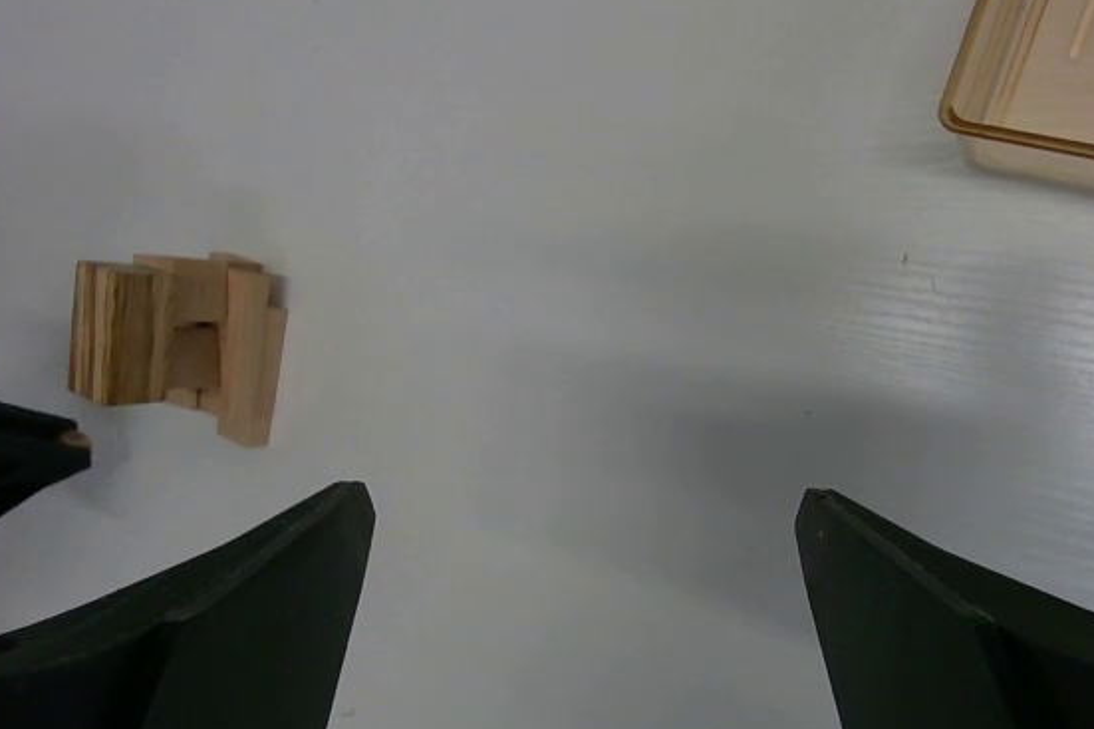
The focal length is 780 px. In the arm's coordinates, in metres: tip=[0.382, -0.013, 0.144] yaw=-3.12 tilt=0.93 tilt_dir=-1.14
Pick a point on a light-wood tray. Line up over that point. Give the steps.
Light-wood tray: pixel (1083, 70)
Going straight down, the gripper lands at: (783, 443)
Error right in the image ≈ 0.095 m
Error up in the image ≈ 0.120 m
Image right, in the arm's axes = (cos(yaw), sin(yaw)) = (cos(-3.12), sin(-3.12)) = (-1.000, -0.022)
Image up, in the arm's axes = (-sin(yaw), cos(yaw)) = (0.022, -1.000)
Move = error right × image right + error up × image up = 0.095 × (-1.000, -0.022) + 0.120 × (0.022, -1.000) = (-0.092, -0.122) m
New position = tip + move = (0.382, -0.013) + (-0.092, -0.122) = (0.290, -0.135) m
Length of the move = √((-0.092)² + (-0.122)²) = 0.153 m
Already lined up (within 0.02 m)? 0.153 ≥ 0.02, so no
